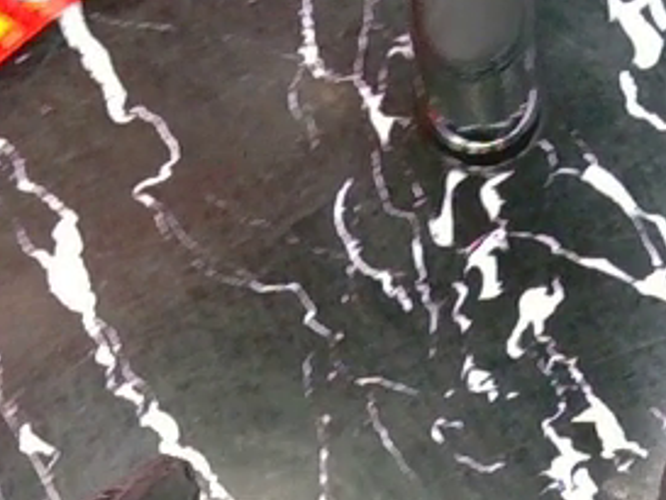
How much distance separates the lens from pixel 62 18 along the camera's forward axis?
294 millimetres

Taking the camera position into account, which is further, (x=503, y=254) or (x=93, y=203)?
(x=93, y=203)

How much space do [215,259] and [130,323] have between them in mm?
32

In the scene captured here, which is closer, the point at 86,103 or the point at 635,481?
the point at 635,481

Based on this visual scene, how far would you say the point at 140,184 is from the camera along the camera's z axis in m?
0.288

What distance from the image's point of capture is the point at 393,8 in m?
0.276

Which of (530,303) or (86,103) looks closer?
(530,303)

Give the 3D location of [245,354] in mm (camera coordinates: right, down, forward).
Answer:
(-25, 31, 281)

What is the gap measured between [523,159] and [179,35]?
10.4cm

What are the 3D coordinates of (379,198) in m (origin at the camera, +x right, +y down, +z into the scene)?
(0.014, -0.014, 0.275)

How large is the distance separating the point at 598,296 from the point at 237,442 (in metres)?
0.112

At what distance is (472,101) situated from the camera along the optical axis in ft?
0.710

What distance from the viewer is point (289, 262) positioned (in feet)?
0.916

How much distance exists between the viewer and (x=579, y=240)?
264 mm

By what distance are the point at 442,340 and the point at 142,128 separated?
0.348 feet

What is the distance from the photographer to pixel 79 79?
0.293 meters

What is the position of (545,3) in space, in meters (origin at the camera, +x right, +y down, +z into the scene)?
(0.059, -0.068, 0.268)

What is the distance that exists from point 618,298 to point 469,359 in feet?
0.148

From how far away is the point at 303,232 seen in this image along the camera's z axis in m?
0.279

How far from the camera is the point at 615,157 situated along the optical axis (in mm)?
263

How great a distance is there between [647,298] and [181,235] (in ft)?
0.441
